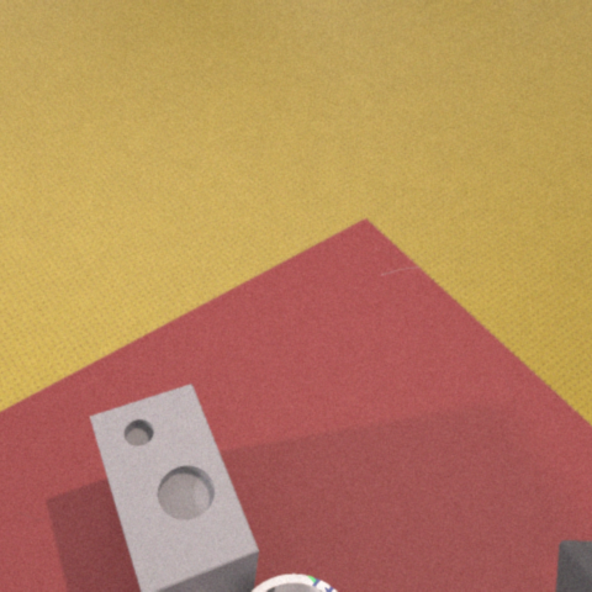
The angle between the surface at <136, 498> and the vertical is 90°.
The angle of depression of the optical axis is 52°.
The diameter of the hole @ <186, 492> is 2 cm.
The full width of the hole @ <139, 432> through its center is 1 cm.
